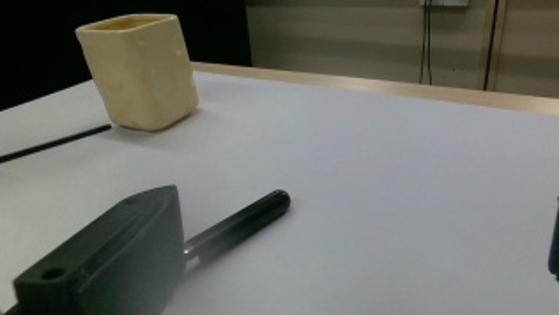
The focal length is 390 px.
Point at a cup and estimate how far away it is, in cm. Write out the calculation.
Pixel: (133, 45)
Edge pixels: (96, 84), (188, 58)
Apparent size = √((188 - 96)² + (84 - 58)²) = 96 px
True size ≈ 9.8 cm
Distance from the camera = focal length × true size / apparent size = 390 × 9.8 / 96 = 39.8 cm
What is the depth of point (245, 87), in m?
0.522
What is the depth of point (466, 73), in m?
1.440
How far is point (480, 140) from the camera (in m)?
0.348
